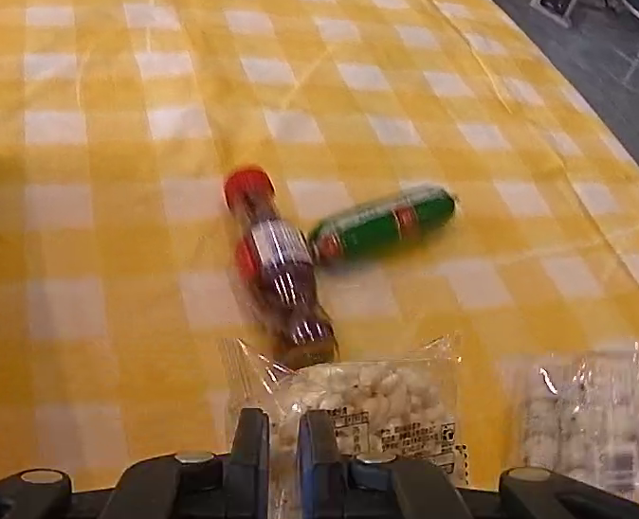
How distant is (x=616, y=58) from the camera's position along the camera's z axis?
1.679 meters

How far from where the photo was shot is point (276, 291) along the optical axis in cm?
27.2

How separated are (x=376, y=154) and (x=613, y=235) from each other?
0.507ft

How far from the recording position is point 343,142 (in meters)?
0.385

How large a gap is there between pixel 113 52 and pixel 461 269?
230mm

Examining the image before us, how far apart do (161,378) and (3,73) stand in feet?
0.674

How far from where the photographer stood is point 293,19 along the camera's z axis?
467 mm

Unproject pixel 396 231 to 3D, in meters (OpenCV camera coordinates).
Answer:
(0.035, -0.013, 0.323)

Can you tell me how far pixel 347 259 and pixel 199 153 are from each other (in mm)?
91

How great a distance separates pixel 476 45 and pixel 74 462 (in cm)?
42.6

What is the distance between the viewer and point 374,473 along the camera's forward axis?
0.106 metres

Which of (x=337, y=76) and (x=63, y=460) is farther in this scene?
(x=337, y=76)

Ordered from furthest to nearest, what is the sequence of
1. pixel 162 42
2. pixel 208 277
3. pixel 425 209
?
pixel 162 42 → pixel 425 209 → pixel 208 277

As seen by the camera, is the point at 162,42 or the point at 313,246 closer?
the point at 313,246

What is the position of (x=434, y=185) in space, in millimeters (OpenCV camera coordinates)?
(63, -40, 383)

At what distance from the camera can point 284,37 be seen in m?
0.447

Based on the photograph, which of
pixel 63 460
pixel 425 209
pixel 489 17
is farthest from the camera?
pixel 489 17

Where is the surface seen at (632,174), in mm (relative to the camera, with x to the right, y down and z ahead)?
(222, -59, 465)

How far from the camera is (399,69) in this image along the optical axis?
1.511ft

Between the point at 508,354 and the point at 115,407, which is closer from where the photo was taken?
the point at 115,407

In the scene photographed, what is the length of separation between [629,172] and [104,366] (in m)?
0.378

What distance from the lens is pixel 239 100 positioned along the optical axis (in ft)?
1.256

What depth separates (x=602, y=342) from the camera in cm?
33.8
